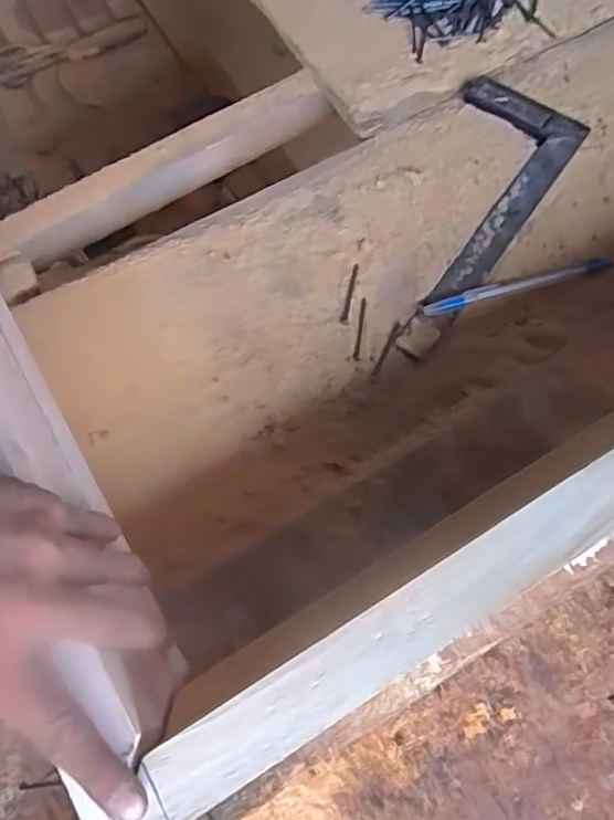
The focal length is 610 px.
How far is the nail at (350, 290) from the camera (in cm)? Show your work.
Edges: (356, 263), (343, 324)
Physical span ≈ 4.6 cm
Span in pixels = √((356 − 343)² + (324 − 263)²) = 62 px
Depth = focal length × physical span ÷ span in pixels = 610 × 4.6 ÷ 62 = 45.3 cm
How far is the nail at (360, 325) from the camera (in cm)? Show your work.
Edges: (364, 297), (355, 361)
Physical span ≈ 4.7 cm
Span in pixels = √((364 − 355)² + (361 − 297)²) = 65 px
Depth = focal length × physical span ÷ span in pixels = 610 × 4.7 ÷ 65 = 44.1 cm
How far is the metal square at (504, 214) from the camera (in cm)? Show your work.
Edges: (528, 97), (424, 305)
Physical span ≈ 18.3 cm
Span in pixels = √((528 − 424)² + (305 − 97)²) = 233 px
Depth = focal length × physical span ÷ span in pixels = 610 × 18.3 ÷ 233 = 47.9 cm
